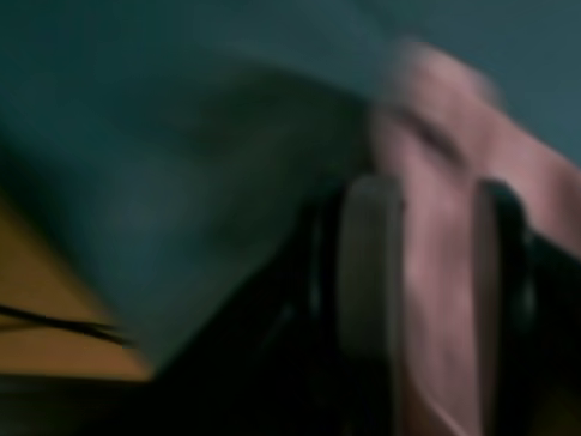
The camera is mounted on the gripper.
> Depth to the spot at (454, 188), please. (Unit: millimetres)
253 millimetres
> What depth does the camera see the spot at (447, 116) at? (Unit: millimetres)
262 millimetres
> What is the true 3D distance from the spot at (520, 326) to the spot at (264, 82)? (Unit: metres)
0.227 metres
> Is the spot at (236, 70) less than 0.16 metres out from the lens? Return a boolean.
False
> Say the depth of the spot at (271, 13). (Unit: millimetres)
299 millimetres
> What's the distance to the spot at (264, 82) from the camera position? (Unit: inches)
11.5 inches
